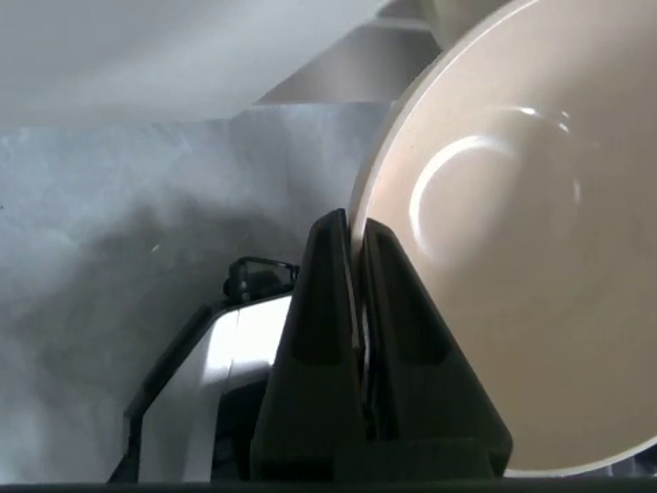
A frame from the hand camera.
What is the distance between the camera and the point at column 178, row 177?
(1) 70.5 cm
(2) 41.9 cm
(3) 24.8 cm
(1)

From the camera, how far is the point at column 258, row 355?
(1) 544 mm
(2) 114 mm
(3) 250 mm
(1)

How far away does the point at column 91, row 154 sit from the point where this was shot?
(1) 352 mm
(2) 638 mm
(2)

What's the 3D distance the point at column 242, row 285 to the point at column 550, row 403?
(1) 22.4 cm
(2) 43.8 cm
(2)

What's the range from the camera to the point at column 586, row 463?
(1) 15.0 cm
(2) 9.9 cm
(1)

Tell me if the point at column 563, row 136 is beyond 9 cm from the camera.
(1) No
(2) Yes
(2)

